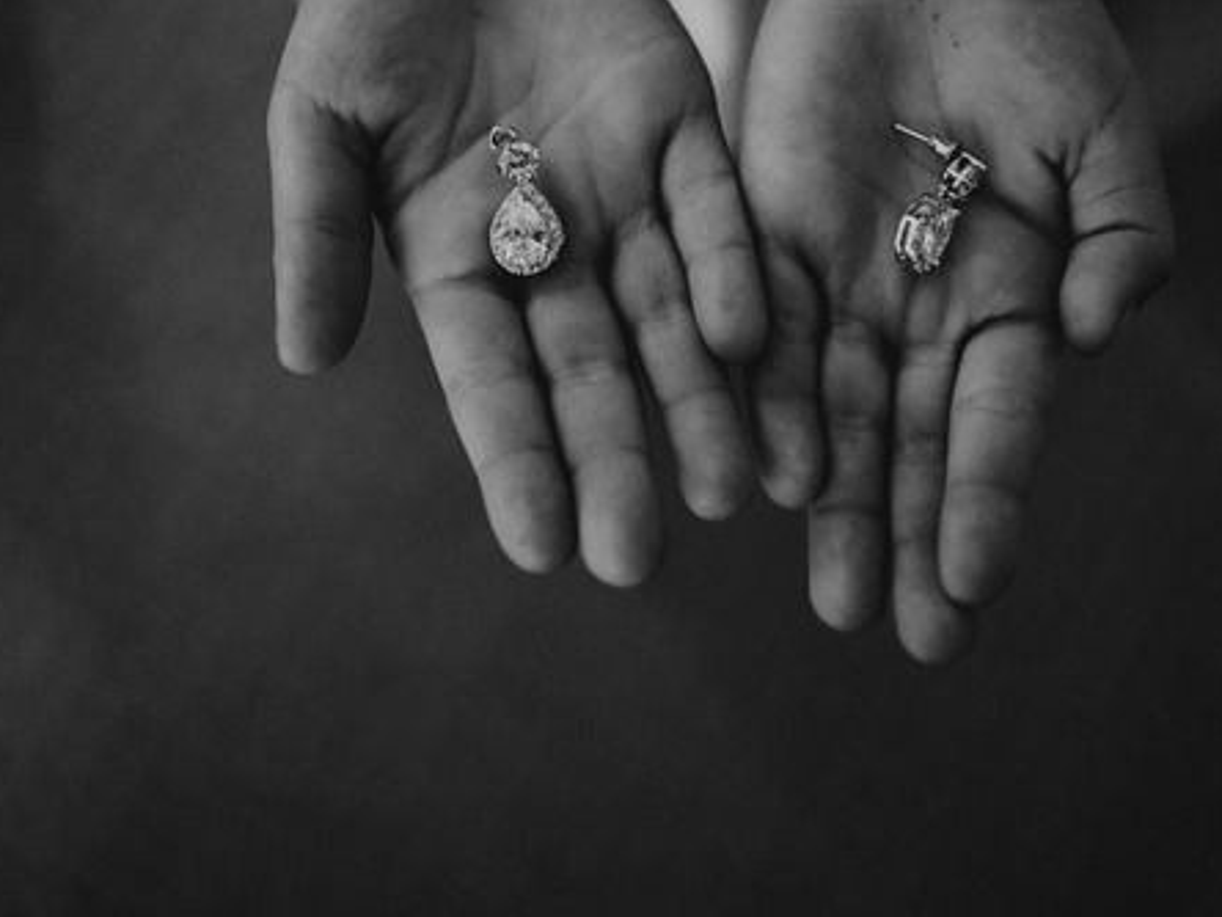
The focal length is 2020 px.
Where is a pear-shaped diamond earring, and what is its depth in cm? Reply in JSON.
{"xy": [937, 205], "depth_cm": 39.5}
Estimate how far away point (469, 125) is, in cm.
39.3
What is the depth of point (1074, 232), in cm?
39.2
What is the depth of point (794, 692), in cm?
55.3
